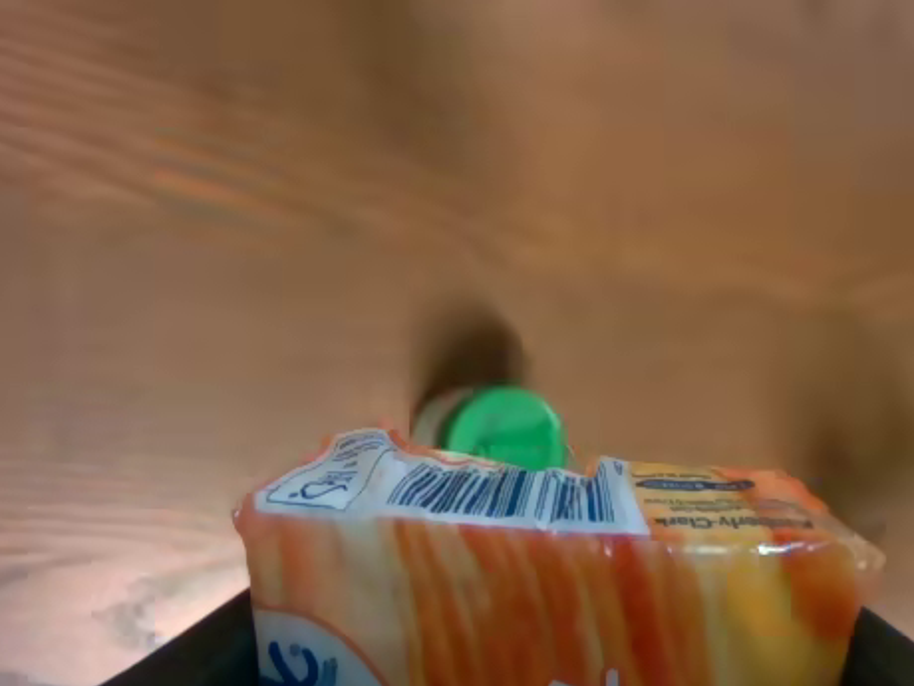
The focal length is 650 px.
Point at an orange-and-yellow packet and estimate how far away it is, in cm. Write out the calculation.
Position in the image: (477, 585)
Endpoints: (251, 572), (863, 572)
Size in the image = 863 − 251 = 612 px
Real size ≈ 6.4 cm
Depth = focal length × real size / size in the image = 650 × 6.4 / 612 = 6.8 cm
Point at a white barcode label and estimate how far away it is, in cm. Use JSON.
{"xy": [366, 480], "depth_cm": 7.2}
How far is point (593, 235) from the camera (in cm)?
45.1
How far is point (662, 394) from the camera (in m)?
0.469
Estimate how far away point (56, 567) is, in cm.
31.7
